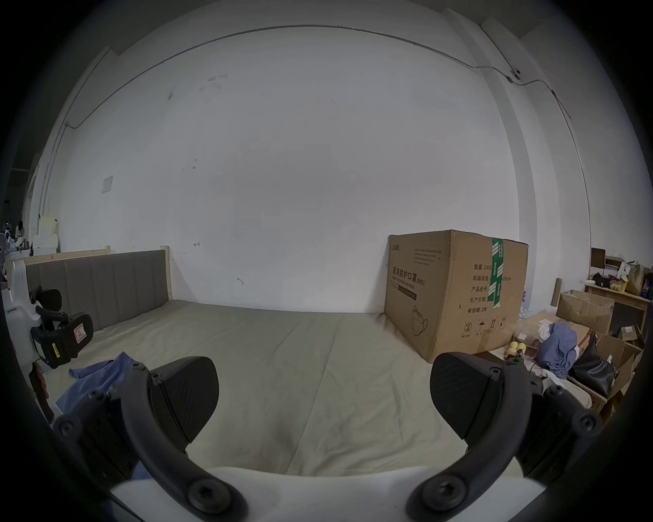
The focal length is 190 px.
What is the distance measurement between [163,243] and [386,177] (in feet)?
5.420

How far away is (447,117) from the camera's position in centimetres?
109.5

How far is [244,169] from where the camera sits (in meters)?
1.089

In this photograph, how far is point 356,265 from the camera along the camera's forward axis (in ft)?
3.896

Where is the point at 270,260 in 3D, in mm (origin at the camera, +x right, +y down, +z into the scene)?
(-347, -5, 1154)

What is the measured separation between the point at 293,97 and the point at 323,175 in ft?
2.274

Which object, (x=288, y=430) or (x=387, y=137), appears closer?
(x=288, y=430)

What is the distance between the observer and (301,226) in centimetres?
114.6

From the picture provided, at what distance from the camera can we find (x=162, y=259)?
101.9cm

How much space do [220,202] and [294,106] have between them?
0.845 metres

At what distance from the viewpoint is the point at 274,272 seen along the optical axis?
1.161 m

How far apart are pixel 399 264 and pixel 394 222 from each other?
12.11 inches

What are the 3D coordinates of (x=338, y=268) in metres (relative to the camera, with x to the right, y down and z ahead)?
(0.074, 0.040, 1.182)

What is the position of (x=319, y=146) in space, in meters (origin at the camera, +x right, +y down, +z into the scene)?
(-0.049, -0.740, 1.100)

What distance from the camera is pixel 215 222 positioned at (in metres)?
1.112

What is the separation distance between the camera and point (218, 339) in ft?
2.309

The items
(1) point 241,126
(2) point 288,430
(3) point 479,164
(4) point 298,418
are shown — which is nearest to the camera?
(2) point 288,430

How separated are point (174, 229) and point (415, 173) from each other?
1736 mm

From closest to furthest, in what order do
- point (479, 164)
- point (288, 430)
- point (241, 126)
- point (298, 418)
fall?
point (288, 430) < point (298, 418) < point (241, 126) < point (479, 164)

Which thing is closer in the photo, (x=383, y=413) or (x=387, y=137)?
(x=383, y=413)

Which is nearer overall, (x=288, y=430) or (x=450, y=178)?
(x=288, y=430)

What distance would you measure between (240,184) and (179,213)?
51.5cm

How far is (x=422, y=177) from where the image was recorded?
114.7 cm
